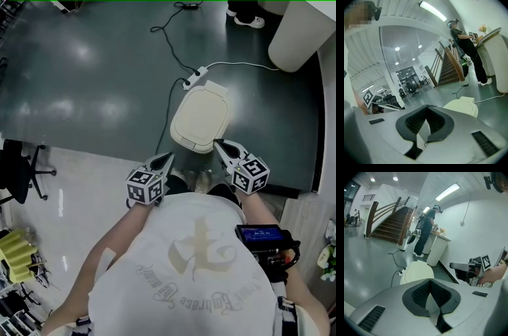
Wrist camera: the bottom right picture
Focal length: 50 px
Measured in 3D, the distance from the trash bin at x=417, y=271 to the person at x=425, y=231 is 1.05m.
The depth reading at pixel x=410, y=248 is 1.77m.
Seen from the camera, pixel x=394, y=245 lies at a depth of 1.52m.
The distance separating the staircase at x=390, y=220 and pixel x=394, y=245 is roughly 1.70m.
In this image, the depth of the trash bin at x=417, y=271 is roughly 0.34m.
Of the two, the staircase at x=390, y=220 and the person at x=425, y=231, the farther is the staircase.
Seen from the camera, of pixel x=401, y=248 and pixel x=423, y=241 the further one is pixel x=401, y=248.
